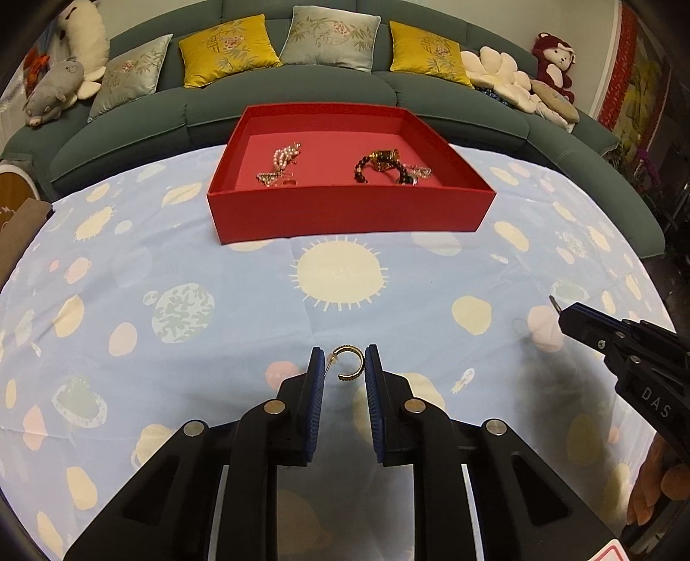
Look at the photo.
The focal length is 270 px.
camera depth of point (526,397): 145 mm
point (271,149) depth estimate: 303 mm
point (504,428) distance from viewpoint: 61 mm
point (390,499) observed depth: 107 mm
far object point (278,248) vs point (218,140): point (218,140)
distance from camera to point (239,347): 152 mm
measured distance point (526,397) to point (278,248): 216 mm
